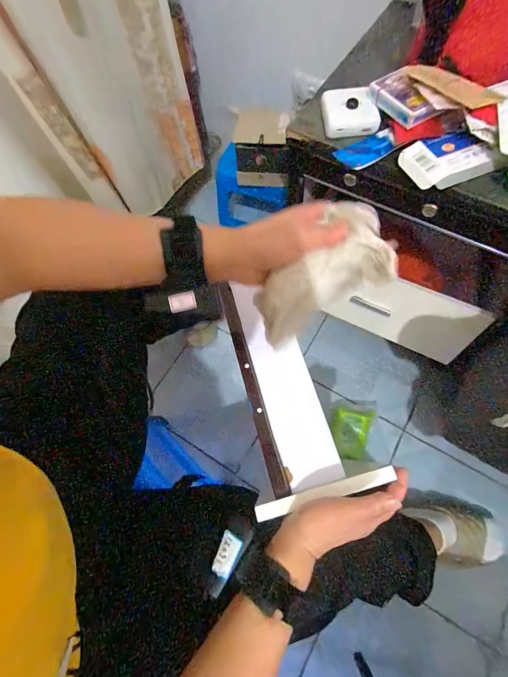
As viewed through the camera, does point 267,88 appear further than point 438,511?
Yes

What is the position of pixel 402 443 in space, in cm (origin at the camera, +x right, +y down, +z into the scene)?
(35.7, 25.3, 71.4)

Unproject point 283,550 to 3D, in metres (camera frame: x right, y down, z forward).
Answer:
(0.028, 0.203, 0.284)

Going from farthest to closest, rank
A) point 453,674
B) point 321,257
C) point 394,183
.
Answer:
point 453,674
point 394,183
point 321,257

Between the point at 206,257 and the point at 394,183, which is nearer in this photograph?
the point at 206,257

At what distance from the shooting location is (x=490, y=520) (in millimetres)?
618

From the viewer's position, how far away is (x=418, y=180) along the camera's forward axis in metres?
0.369

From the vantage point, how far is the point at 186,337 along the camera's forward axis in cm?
81.8

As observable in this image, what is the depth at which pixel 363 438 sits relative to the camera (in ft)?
2.257

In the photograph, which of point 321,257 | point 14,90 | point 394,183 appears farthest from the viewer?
point 14,90

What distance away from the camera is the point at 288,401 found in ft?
1.256

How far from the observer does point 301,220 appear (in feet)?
0.889

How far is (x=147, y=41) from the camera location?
1.863 ft

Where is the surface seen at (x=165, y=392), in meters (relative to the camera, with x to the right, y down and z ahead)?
(-0.238, 0.143, 0.794)

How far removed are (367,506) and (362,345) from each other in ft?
1.741

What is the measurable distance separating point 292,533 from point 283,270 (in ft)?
0.832

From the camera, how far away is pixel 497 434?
0.603 meters

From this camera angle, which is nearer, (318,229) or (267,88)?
(318,229)

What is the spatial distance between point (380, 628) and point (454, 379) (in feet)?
1.784

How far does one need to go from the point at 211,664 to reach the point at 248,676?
0.105 ft

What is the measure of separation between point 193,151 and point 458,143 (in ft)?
2.105

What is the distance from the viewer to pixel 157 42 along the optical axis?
0.588m

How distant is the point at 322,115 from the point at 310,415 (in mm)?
418
